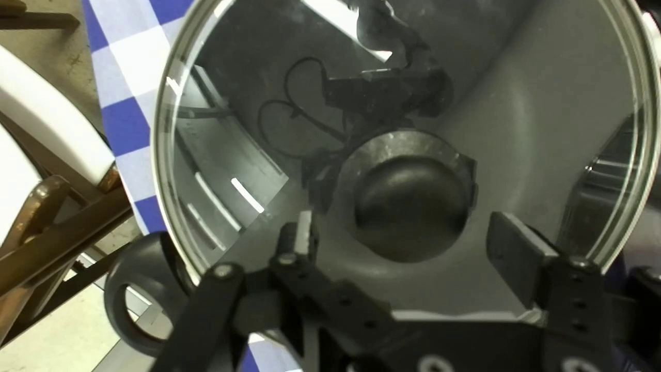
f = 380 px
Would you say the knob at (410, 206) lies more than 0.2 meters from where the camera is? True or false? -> False.
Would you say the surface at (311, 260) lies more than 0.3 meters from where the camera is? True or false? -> False.
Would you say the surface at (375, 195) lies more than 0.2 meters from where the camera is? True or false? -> False.
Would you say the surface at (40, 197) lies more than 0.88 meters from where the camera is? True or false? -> False.
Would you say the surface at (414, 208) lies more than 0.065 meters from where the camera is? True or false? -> True.
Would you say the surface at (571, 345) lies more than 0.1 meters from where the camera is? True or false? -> False.
